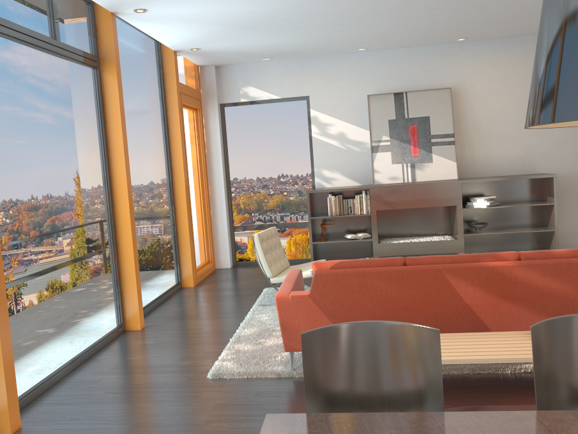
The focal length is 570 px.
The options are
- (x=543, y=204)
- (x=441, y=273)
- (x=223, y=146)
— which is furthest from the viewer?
(x=223, y=146)

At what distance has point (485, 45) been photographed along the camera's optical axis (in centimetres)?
830

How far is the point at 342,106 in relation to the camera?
8.61m

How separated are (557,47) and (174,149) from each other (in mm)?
6698

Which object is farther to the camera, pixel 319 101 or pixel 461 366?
pixel 319 101

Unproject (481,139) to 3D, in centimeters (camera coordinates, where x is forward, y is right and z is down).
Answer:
(844, 284, -115)

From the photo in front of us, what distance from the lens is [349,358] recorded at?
2.07 meters

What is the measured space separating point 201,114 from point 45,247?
182 inches

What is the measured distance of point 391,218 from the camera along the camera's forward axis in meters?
8.04

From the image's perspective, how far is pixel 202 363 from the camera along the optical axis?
4605 mm

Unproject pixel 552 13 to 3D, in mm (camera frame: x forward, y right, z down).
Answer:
(1164, 536, -414)

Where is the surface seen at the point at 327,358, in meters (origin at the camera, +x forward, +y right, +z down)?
(2.05, 0.14, 0.51)

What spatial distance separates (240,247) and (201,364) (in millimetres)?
4537

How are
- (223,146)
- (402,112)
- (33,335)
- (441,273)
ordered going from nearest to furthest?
(441,273), (33,335), (402,112), (223,146)

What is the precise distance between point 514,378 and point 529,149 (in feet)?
17.5

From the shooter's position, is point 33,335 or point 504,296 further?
point 33,335

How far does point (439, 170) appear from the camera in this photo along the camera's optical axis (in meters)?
8.21

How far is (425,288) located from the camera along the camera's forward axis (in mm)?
3922

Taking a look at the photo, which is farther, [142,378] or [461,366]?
[142,378]

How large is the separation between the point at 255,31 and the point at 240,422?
468 centimetres

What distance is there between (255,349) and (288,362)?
43 centimetres

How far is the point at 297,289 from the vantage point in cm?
451

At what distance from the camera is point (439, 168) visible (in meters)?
8.21
